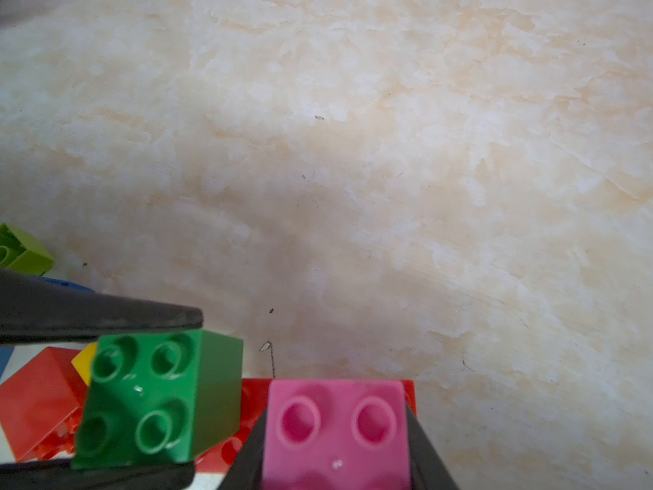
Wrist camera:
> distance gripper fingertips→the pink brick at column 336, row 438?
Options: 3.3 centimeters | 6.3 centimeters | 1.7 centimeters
3.3 centimeters
